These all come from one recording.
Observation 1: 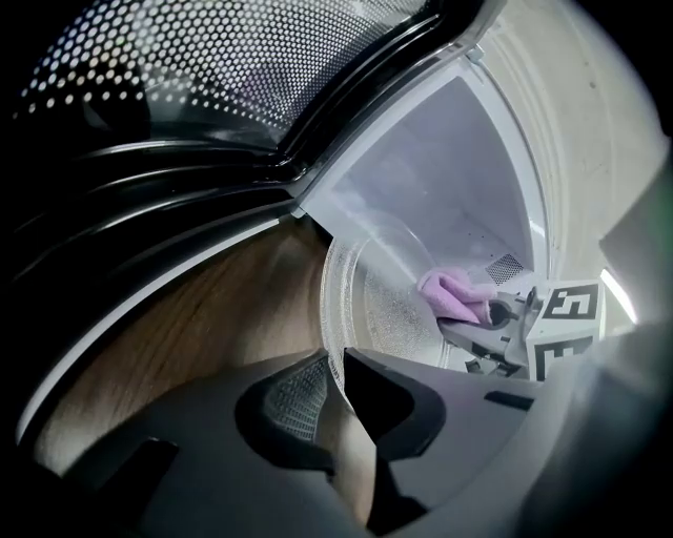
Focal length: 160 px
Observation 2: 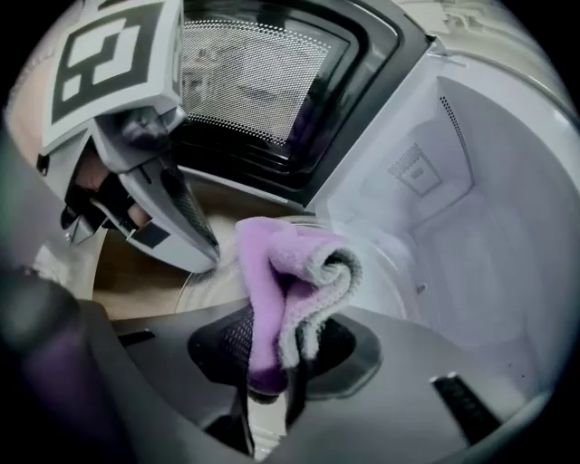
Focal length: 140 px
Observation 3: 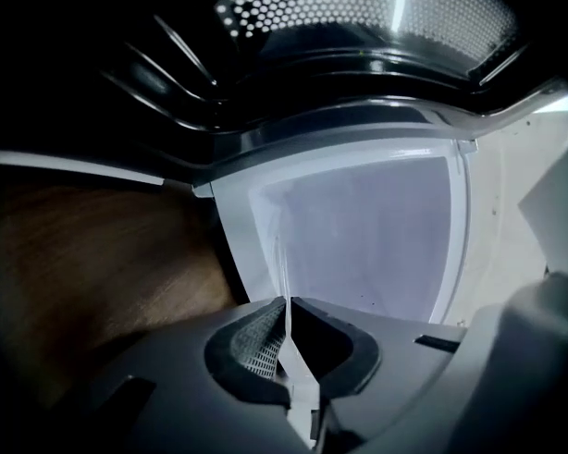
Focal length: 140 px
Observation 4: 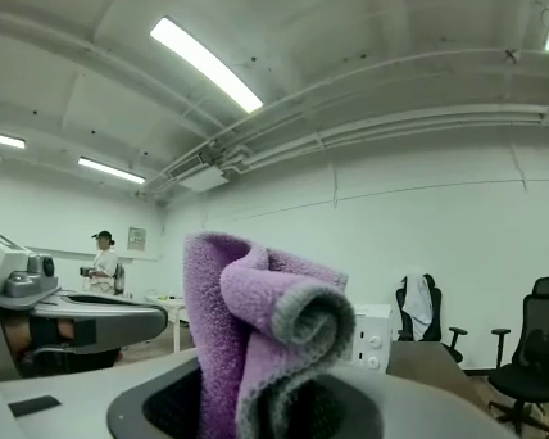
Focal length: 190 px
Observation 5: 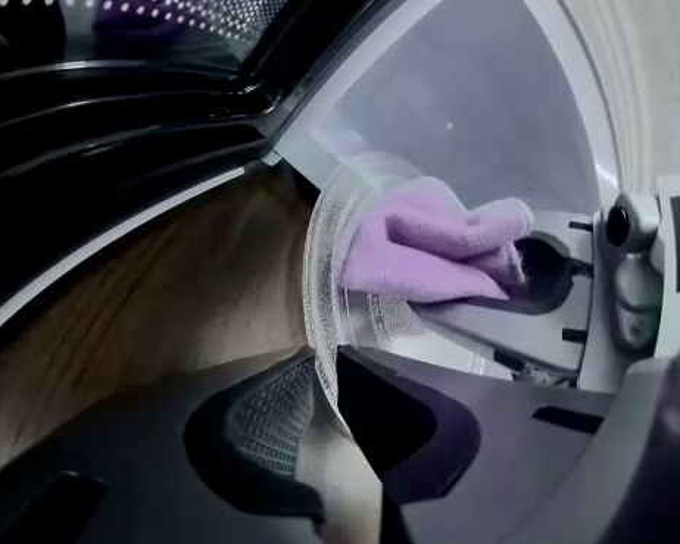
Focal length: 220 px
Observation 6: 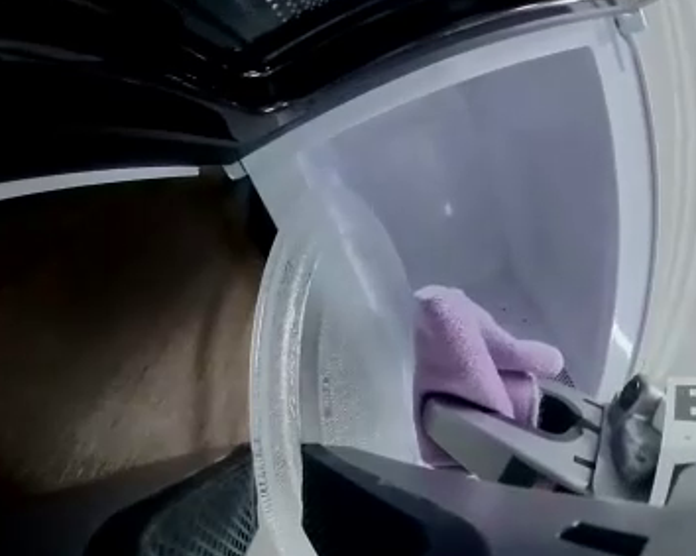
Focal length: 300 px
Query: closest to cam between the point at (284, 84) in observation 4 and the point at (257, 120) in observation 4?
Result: The point at (284, 84) in observation 4
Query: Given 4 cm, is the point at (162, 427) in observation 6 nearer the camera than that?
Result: No
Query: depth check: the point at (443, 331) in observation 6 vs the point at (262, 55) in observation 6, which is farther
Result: The point at (443, 331) in observation 6
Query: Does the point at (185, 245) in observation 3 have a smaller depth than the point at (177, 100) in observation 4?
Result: Yes
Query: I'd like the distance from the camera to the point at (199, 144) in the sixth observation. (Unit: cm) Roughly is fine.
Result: About 10 cm
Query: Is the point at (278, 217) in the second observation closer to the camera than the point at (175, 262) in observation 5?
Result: No
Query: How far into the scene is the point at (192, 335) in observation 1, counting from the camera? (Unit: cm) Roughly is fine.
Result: About 6 cm
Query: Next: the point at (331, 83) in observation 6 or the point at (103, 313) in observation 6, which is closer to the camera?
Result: The point at (103, 313) in observation 6
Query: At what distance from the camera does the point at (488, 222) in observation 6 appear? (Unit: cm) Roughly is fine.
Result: About 42 cm
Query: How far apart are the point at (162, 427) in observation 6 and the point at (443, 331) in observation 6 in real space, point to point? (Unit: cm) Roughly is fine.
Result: About 13 cm
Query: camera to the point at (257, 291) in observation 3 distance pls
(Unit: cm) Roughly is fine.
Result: About 12 cm
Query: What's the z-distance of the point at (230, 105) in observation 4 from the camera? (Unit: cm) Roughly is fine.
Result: About 276 cm
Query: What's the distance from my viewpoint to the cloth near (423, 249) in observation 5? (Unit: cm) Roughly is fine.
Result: About 11 cm
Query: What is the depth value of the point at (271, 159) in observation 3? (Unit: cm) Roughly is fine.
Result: About 8 cm
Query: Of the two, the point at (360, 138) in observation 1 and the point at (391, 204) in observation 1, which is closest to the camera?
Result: The point at (360, 138) in observation 1
